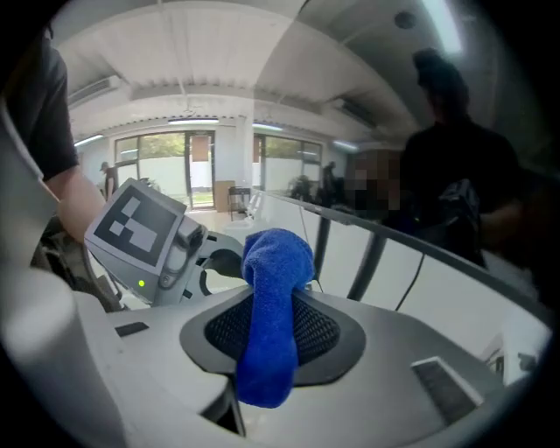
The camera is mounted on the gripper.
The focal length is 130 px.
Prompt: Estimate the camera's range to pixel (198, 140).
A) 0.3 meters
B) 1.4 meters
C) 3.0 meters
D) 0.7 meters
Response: C

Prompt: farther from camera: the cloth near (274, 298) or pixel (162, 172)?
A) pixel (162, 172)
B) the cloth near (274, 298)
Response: A

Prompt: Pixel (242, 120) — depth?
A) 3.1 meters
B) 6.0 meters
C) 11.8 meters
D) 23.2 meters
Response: A

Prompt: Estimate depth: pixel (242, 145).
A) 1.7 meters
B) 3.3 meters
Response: B

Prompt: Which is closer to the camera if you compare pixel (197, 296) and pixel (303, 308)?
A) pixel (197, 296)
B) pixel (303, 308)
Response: B

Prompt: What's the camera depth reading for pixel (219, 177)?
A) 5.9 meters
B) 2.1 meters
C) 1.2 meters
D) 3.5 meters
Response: D

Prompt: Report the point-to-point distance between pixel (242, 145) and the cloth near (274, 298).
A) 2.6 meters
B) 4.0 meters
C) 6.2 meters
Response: B

